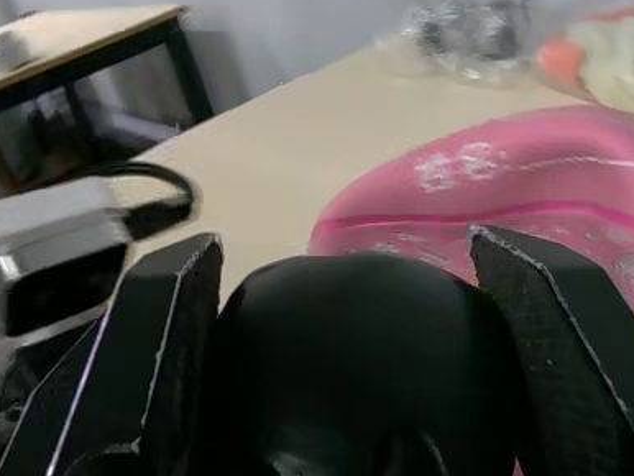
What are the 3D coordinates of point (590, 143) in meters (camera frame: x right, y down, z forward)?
(0.092, -0.032, 0.221)

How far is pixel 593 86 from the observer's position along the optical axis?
0.588 m

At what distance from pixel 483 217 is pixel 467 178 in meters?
0.018

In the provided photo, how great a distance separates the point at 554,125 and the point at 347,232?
90 mm

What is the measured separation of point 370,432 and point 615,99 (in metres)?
0.582

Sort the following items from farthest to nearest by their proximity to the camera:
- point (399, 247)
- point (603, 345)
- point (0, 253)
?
point (399, 247), point (0, 253), point (603, 345)

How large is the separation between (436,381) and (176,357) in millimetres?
28

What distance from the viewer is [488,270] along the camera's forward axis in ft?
0.297

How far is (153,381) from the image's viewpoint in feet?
0.203

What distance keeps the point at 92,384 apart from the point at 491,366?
1.75 inches

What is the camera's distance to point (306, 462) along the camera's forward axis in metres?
0.066

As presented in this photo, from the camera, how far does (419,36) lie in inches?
31.55

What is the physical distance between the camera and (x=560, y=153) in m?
0.228

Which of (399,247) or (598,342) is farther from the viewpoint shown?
(399,247)

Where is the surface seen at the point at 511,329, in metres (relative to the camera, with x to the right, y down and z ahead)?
(0.024, 0.011, 0.082)

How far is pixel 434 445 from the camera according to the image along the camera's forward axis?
0.069m

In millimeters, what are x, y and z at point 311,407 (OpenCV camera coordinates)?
(-1, 18, 70)

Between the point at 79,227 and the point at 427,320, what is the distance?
0.538 ft

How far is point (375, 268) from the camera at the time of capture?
88 mm

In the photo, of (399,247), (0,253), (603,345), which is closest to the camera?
(603,345)

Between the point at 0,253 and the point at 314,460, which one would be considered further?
the point at 0,253

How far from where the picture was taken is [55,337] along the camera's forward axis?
224 mm

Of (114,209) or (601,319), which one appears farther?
(114,209)
